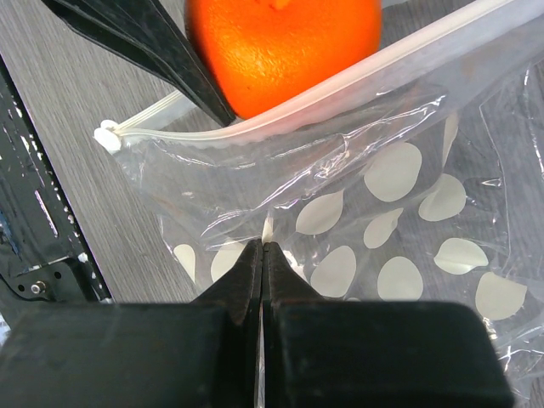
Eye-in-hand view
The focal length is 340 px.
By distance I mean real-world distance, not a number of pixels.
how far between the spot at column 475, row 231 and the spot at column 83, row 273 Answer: 28.4 centimetres.
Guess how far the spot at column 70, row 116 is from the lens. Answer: 23.8 centimetres.
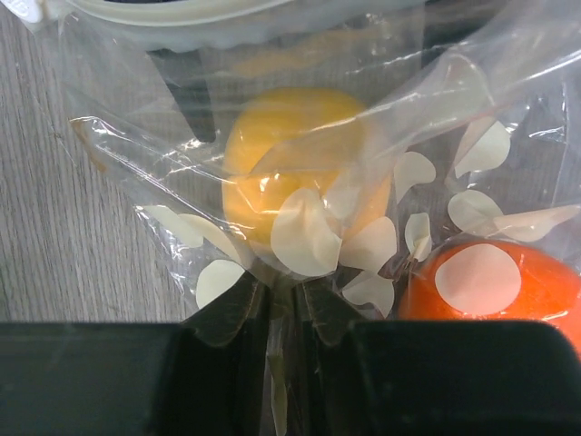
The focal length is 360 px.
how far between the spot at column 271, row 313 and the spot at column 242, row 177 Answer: 4.5 centimetres.
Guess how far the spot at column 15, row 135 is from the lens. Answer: 15.3 centimetres.
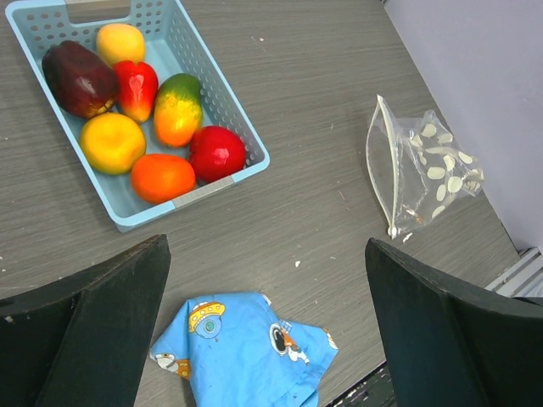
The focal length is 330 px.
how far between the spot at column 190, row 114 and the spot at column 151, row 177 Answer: 11.2 centimetres.
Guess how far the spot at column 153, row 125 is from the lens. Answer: 47.8 centimetres.
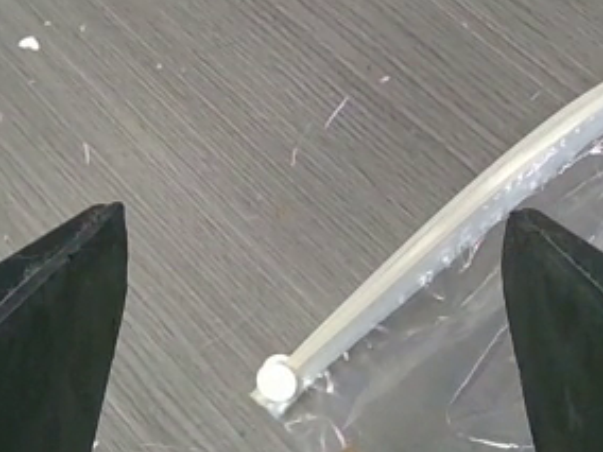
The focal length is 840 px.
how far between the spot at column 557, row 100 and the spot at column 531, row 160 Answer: 8.4 centimetres.
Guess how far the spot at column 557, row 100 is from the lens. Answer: 33.6 centimetres.
